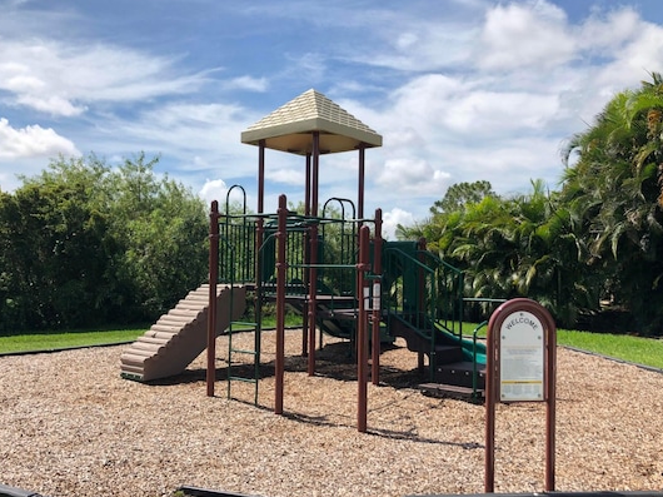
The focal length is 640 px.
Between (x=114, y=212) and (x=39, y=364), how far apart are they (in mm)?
14317

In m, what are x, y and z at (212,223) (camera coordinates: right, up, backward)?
(-1.40, 0.29, -7.39)

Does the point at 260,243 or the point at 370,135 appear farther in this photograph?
the point at 370,135

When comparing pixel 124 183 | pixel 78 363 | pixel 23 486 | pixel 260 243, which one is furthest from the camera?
pixel 124 183

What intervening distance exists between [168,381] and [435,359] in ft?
11.6

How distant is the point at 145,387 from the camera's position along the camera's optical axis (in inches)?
311

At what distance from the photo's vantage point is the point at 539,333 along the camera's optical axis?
13.9 ft

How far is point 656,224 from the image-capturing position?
1466 centimetres

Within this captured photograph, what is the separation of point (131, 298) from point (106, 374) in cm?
946

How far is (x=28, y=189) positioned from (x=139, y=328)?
184 inches

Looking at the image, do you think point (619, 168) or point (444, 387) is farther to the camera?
point (619, 168)

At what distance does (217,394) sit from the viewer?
24.6 feet

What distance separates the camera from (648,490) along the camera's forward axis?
4.38 metres

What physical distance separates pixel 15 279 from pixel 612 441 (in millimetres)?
15056

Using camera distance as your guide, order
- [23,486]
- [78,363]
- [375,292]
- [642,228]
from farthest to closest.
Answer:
[642,228], [78,363], [375,292], [23,486]

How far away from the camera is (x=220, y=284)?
30.7 feet

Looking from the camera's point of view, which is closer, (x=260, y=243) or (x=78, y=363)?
(x=260, y=243)

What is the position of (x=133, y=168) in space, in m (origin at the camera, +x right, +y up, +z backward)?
(-9.35, 3.77, -29.78)

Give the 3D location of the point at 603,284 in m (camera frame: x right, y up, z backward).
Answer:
(7.15, -0.96, -16.95)

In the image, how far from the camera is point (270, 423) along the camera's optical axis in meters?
6.15

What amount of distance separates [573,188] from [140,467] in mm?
14622

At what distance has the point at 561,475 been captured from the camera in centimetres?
472

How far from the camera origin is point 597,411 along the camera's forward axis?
6843 millimetres
